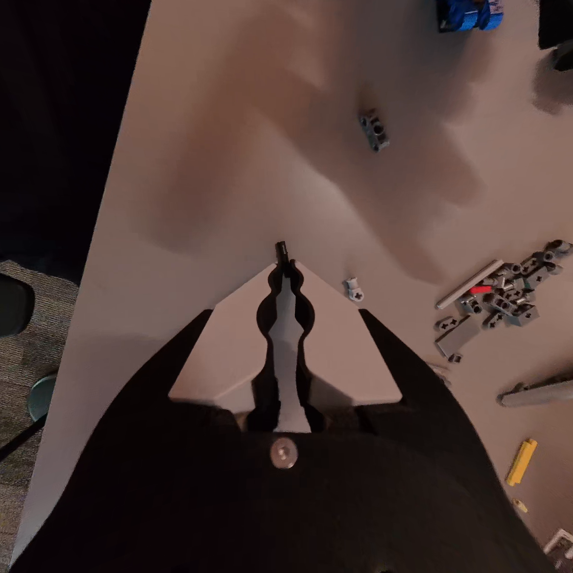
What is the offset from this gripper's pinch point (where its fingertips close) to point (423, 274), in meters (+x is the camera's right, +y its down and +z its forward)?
(0.096, 0.006, 0.017)

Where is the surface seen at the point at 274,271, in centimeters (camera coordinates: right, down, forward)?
(-0.6, -0.7, 12.2)

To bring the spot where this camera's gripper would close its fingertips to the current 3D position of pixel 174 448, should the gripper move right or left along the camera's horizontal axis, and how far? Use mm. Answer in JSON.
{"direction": "left", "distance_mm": 24}

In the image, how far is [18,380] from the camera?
2.805 feet

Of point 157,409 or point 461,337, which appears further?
point 461,337

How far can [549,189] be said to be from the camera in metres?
0.171

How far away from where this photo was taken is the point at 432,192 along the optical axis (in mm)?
162

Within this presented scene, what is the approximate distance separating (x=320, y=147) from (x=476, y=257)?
135 millimetres

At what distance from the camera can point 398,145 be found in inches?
6.07

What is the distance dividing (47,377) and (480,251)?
1.233 metres

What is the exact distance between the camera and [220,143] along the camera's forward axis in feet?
0.465

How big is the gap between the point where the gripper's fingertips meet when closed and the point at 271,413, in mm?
107

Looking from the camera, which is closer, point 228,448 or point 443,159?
point 228,448

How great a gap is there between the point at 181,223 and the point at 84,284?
68 mm

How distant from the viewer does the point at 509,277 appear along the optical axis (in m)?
0.176

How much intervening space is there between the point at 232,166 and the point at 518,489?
0.350 m

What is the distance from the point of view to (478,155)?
16.1cm

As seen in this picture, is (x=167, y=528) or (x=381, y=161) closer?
(x=167, y=528)

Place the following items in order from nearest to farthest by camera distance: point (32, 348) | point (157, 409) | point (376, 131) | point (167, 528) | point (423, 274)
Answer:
1. point (167, 528)
2. point (157, 409)
3. point (376, 131)
4. point (423, 274)
5. point (32, 348)

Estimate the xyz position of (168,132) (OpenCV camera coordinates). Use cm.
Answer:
(-6.7, -8.8, 13.8)

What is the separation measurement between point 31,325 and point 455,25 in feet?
4.059

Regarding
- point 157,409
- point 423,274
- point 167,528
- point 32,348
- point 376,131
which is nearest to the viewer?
point 167,528

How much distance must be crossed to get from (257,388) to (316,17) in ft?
0.648

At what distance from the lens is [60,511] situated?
4.5 cm

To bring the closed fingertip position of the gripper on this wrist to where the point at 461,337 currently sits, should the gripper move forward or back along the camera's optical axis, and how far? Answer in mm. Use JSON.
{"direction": "forward", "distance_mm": 25}

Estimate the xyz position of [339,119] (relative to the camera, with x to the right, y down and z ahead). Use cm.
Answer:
(3.2, -10.3, 14.8)

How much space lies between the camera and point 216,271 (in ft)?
0.500
